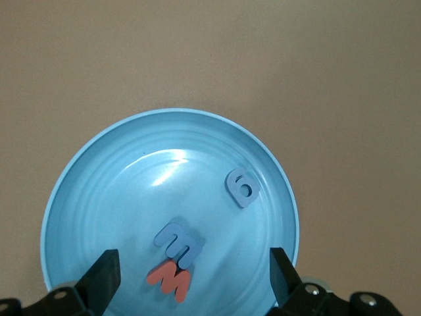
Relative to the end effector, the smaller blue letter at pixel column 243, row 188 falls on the right.
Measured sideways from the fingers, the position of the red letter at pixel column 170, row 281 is 23 millimeters to the left.
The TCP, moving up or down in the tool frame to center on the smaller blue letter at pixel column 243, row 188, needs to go 26 millimeters up.
